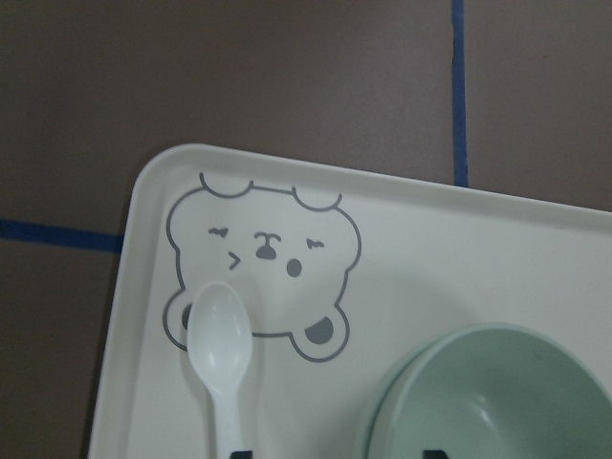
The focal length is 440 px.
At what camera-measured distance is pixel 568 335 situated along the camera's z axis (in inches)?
11.18

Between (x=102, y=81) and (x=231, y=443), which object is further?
(x=102, y=81)

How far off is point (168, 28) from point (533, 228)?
0.270 m

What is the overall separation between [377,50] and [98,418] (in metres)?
0.278

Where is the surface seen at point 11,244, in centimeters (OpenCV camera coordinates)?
(-15.2, 0.6, 22.9)

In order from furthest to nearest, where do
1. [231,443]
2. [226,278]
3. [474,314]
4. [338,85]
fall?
[338,85]
[474,314]
[226,278]
[231,443]

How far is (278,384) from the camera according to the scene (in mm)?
240

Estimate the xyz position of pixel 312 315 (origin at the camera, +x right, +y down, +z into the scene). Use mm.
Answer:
(3, 47, 253)

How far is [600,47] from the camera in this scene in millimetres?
353

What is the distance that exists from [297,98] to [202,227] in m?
0.105

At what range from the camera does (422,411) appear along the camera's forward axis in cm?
24.0

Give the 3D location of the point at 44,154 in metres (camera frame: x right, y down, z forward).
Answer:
(-0.145, -0.043, 0.245)

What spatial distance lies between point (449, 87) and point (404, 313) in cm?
16.3

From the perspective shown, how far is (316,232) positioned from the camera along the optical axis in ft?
0.872

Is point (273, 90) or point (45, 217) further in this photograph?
point (273, 90)

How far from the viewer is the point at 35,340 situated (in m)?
0.221

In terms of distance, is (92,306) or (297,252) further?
(297,252)

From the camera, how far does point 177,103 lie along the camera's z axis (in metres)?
0.268

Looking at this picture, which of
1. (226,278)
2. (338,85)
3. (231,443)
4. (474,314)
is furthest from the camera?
(338,85)

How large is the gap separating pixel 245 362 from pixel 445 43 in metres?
0.259

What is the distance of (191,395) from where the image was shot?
9.04 inches

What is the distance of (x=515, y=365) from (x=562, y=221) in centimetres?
12.2

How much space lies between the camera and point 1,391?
0.212 metres
